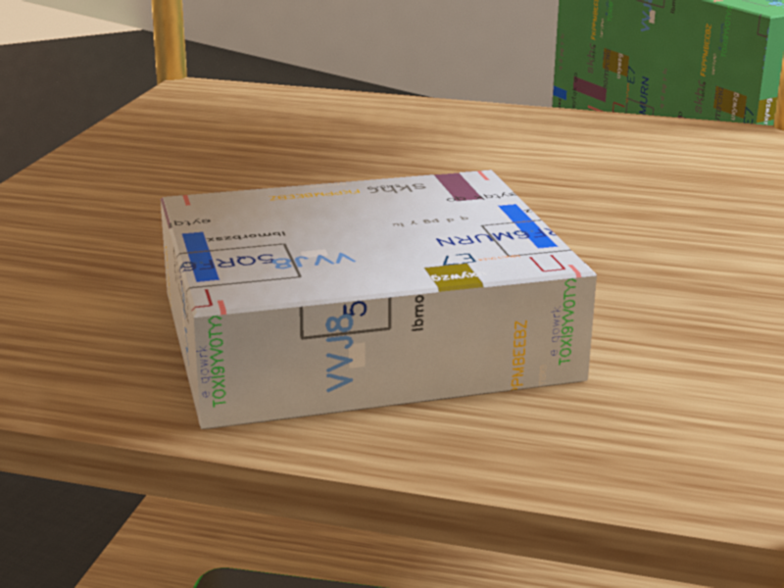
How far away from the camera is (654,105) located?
0.680 m

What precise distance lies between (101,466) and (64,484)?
34.6 centimetres

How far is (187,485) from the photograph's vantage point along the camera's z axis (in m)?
0.279

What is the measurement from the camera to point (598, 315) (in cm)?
34.3

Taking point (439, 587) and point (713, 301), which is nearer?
point (713, 301)

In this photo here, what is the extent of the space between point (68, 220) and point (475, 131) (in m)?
0.166

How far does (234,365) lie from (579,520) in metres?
0.083

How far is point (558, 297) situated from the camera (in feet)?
0.970

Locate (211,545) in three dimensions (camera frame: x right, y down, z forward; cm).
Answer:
(-7.9, 10.9, 55.0)

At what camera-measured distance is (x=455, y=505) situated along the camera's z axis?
0.263 metres

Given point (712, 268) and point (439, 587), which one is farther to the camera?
point (439, 587)

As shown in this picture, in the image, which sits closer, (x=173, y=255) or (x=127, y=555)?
(x=173, y=255)

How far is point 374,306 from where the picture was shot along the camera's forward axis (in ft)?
0.932

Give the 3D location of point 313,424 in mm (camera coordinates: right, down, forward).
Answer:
(-18, 30, 289)

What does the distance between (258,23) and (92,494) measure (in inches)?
168.43

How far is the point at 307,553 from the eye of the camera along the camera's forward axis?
0.546m

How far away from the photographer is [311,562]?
1.772ft

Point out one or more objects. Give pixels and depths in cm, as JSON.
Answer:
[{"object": "box", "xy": [369, 296], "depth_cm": 28.3}]
